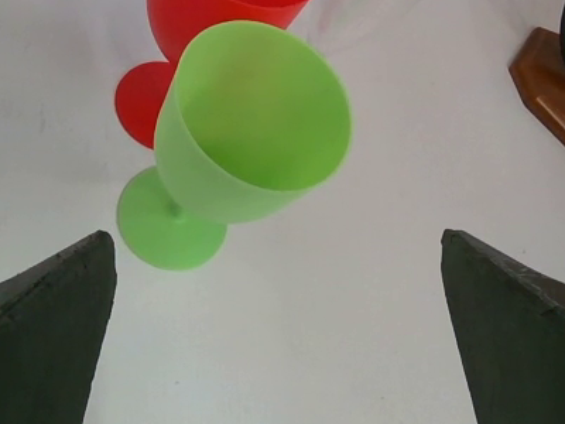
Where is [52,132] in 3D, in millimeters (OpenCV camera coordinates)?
(-152, -53, 361)

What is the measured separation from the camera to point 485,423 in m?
0.122

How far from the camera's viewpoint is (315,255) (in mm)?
412

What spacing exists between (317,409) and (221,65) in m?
0.238

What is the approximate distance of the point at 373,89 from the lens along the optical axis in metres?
0.489

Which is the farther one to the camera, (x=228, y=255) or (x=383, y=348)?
(x=383, y=348)

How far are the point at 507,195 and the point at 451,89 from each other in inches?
4.55

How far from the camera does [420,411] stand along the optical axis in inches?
15.99

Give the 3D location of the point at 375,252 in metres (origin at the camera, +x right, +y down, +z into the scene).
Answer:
(0.073, 0.031, 0.434)

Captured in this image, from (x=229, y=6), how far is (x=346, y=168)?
22.6 centimetres

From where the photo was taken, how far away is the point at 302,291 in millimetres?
398

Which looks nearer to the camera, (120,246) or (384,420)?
(120,246)

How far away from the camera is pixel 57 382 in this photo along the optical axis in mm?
113

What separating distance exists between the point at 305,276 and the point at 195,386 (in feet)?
0.358

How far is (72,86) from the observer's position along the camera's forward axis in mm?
376

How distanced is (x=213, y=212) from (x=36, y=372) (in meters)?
0.156

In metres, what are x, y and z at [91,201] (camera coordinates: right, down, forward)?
(-0.124, -0.007, 0.357)

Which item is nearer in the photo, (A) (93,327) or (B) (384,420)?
(A) (93,327)

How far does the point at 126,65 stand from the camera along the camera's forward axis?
0.398 meters

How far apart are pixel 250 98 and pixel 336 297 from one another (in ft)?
0.602

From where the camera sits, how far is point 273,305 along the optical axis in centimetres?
38.6

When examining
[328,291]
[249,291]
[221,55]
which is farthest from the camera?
[328,291]

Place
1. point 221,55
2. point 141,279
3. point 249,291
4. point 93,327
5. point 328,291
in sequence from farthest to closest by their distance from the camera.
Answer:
point 328,291
point 249,291
point 141,279
point 221,55
point 93,327
